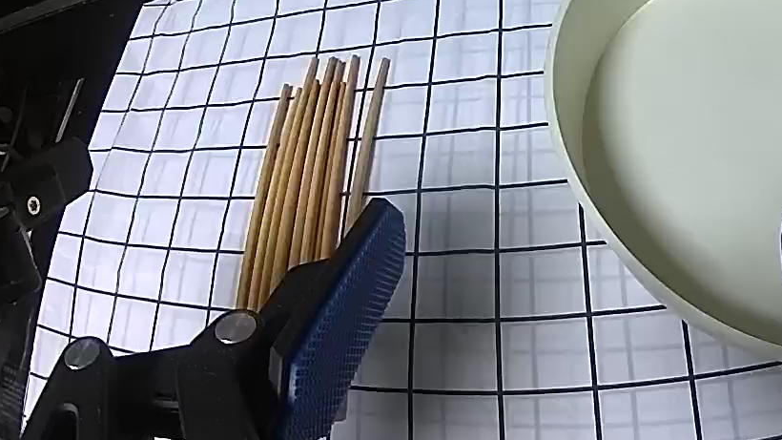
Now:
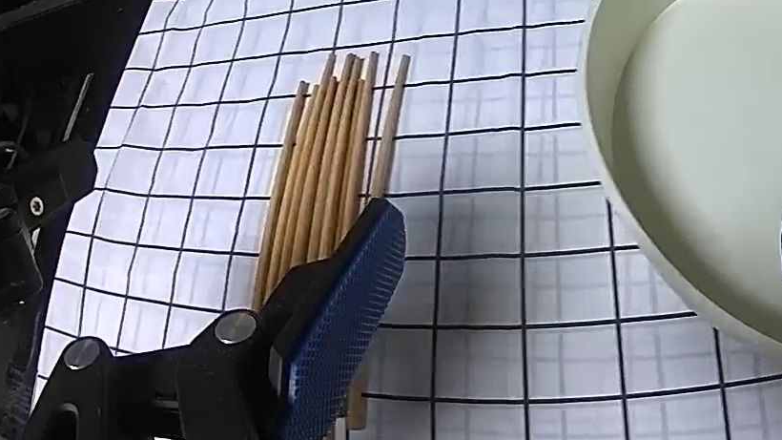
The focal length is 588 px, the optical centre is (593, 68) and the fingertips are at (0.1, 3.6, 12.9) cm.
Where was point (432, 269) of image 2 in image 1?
[410, 265]
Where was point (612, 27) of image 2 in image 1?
[581, 29]
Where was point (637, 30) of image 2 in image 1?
[607, 32]
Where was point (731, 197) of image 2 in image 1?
[705, 194]
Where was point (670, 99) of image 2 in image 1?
[641, 99]
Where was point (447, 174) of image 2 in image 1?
[425, 173]
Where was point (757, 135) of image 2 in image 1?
[728, 133]
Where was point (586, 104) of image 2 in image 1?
[554, 105]
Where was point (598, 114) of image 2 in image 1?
[566, 114]
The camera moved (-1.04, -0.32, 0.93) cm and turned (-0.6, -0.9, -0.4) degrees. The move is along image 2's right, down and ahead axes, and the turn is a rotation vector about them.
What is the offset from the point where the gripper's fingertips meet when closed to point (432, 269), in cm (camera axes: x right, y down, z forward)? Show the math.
In image 1: (410, 265)
Lens distortion: too large to triangulate
Estimated depth ≈ 29.3 cm
Right of the camera ≈ -8.6 cm
Down from the camera ≈ 10.8 cm
From the fingertips = (right, down, depth) - fingertips = (-8.6, 10.8, 29.3) - (0.1, 3.6, 12.9) = (-8.7, 7.2, 16.4) cm
Between the fingers? no
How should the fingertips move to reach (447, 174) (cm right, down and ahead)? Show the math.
In image 1: (425, 173)
Lens distortion: too large to triangulate
Estimated depth ≈ 32.7 cm
Right of the camera ≈ -8.4 cm
Down from the camera ≈ 6.1 cm
From the fingertips = (right, down, depth) - fingertips = (-8.4, 6.1, 32.7) - (0.1, 3.6, 12.9) = (-8.5, 2.5, 19.8) cm
Between the fingers? no
